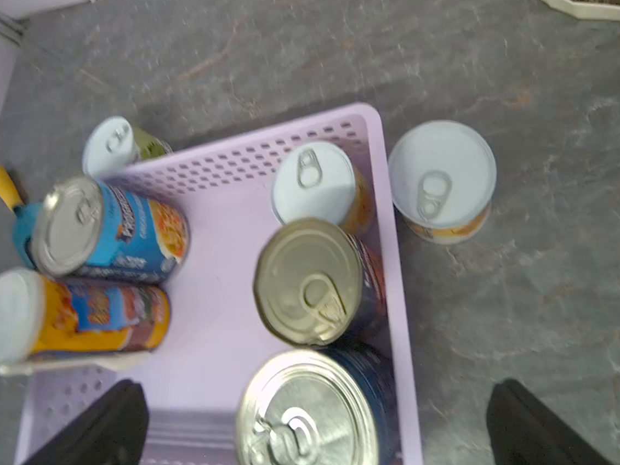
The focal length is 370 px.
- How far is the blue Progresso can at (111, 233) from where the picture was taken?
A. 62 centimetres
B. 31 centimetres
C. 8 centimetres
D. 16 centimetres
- B.
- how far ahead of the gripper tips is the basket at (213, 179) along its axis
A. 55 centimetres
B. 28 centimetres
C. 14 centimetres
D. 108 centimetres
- B.
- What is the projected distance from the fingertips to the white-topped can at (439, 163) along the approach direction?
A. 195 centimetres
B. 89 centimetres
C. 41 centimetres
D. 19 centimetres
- D.
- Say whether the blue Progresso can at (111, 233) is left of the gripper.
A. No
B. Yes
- B.
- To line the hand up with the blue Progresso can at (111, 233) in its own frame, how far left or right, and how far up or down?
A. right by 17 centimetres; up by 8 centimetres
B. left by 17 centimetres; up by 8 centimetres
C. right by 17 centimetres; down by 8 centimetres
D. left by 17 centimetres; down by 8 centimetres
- D.
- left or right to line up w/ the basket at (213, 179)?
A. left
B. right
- A.
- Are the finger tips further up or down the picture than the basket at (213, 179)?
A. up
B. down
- B.
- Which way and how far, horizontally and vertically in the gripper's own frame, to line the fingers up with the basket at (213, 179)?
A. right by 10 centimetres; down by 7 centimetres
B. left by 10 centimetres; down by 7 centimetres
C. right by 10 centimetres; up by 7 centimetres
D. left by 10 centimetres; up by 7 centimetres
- B.
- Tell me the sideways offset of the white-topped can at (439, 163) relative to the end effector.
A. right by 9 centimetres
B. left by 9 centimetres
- A.
